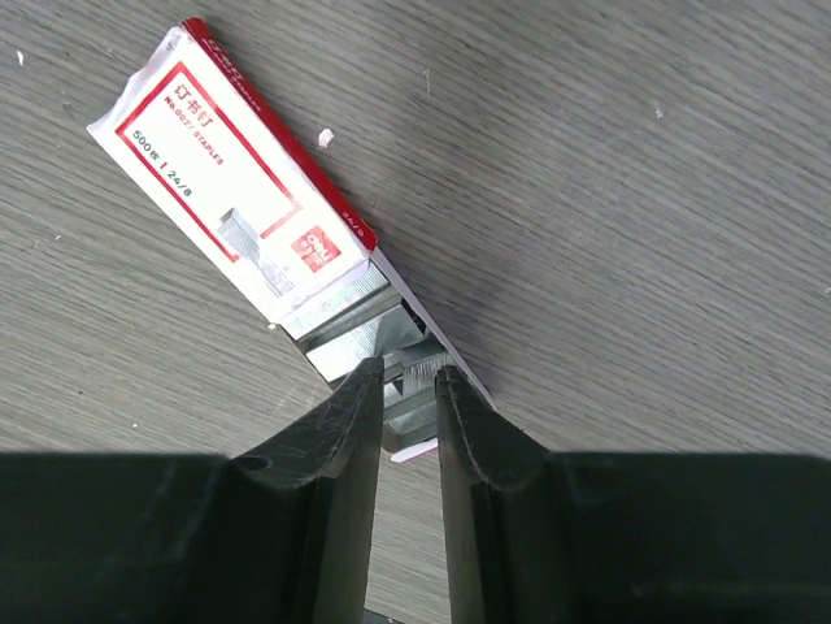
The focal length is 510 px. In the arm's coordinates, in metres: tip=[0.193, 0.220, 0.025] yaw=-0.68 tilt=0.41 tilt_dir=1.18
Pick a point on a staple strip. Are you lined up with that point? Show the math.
Staple strip: pixel (413, 368)
Going straight down, the gripper lands at: (409, 367)
Gap right in the picture ≈ 0.001 m
Gap up in the picture ≈ -0.001 m
Picture right, in the arm's axes = (cos(yaw), sin(yaw)) = (cos(-0.68), sin(-0.68)) = (0.778, -0.629)
Picture up, in the arm's axes = (-sin(yaw), cos(yaw)) = (0.629, 0.778)
Move = gap right · picture right + gap up · picture up = 0.001 · (0.778, -0.629) + (-0.001) · (0.629, 0.778) = (0.000, -0.001) m
New position = tip + move = (0.193, 0.220) + (0.000, -0.001) = (0.193, 0.219) m
Length of the move = √(0.000² + (-0.001)²) = 0.001 m
Lined up (within 0.02 m)? 0.001 < 0.02, so yes
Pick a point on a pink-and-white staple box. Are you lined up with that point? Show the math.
Pink-and-white staple box: pixel (227, 182)
Going straight down, the gripper lands at: (409, 367)
Gap right in the picture ≈ -0.045 m
Gap up in the picture ≈ 0.055 m
Picture right, in the arm's axes = (cos(yaw), sin(yaw)) = (cos(-0.68), sin(-0.68)) = (0.778, -0.629)
Picture up, in the arm's axes = (-sin(yaw), cos(yaw)) = (0.629, 0.778)
Move = gap right · picture right + gap up · picture up = -0.045 · (0.778, -0.629) + 0.055 · (0.629, 0.778) = (0.000, 0.071) m
New position = tip + move = (0.193, 0.220) + (0.000, 0.071) = (0.193, 0.291) m
Length of the move = √(0.000² + 0.071²) = 0.071 m
Lined up (within 0.02 m)? 0.071 ≥ 0.02, so no
